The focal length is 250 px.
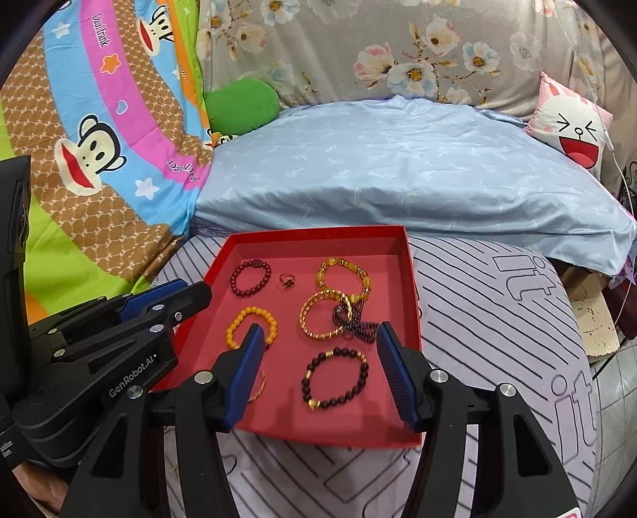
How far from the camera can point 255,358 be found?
0.338ft

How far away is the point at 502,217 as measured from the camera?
347 millimetres

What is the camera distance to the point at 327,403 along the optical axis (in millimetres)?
197

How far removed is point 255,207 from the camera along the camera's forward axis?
18.11 inches

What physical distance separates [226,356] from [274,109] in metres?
1.137

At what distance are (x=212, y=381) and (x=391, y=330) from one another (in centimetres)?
7.8

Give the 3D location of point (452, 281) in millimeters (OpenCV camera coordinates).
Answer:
(162, 16, 270)

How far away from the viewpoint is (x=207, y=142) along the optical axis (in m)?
0.683

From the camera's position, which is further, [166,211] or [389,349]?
[166,211]

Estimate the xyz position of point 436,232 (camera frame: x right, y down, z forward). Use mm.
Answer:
(208, -64, 402)

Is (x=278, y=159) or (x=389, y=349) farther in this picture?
(x=278, y=159)

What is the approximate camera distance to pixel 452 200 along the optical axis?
1.185ft

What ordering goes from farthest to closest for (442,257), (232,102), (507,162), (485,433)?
1. (232,102)
2. (507,162)
3. (442,257)
4. (485,433)

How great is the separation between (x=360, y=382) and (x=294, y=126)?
0.862 metres

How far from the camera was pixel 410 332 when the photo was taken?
220 mm

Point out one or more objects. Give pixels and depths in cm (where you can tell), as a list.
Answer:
- red tray (410, 279): 23.6 cm
- gold bangle (325, 315)
- dark bead strand (358, 325)

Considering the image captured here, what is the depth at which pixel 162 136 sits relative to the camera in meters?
0.511

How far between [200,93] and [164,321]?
107.4 cm
